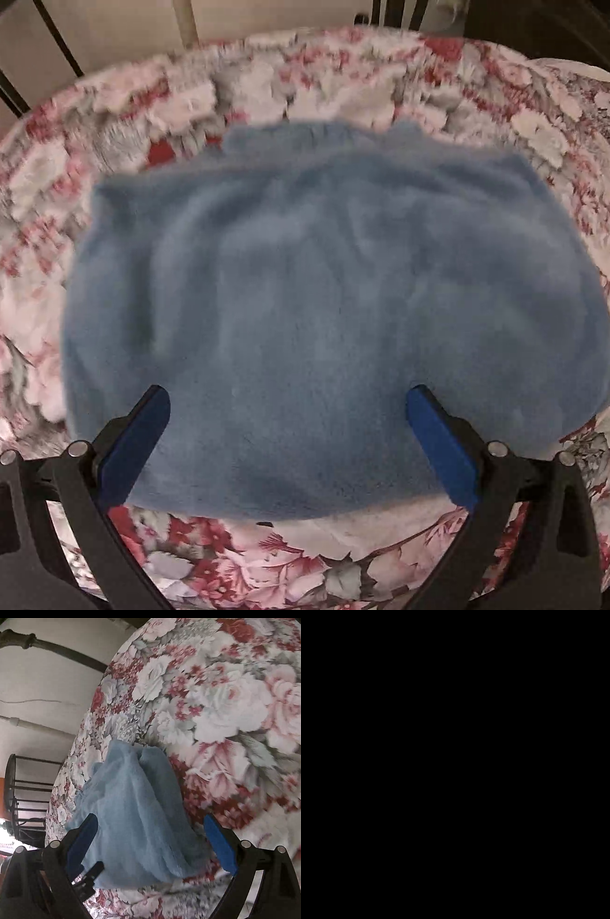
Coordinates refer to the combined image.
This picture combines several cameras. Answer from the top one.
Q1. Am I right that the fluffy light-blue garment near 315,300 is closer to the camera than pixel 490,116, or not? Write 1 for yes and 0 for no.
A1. 1

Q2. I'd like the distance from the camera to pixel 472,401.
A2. Depth: 12.5 cm.

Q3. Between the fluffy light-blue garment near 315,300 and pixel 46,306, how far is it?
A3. Around 22.2 cm.

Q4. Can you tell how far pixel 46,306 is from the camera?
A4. Somewhere near 17.0 cm.

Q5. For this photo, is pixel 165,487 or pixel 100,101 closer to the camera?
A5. Closer: pixel 165,487

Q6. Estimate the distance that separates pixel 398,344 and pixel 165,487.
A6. About 15.1 cm.

